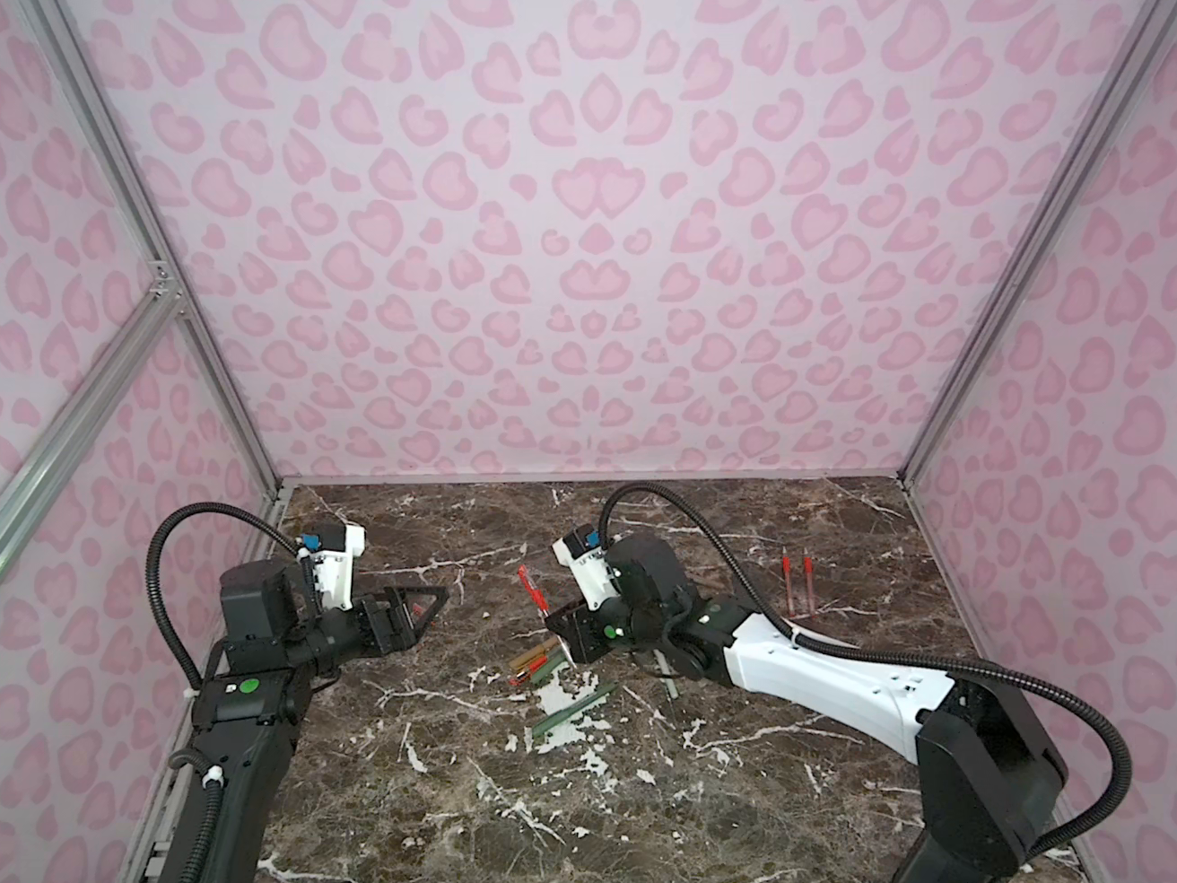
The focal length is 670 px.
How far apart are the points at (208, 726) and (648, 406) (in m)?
0.843
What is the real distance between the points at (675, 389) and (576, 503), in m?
0.259
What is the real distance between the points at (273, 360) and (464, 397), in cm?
30.8
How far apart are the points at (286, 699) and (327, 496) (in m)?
0.699
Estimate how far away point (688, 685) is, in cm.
96.9
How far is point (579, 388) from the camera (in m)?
1.122
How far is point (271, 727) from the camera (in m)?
0.536
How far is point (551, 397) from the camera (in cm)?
113.7
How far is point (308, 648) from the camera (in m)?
0.647
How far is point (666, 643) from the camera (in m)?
0.651
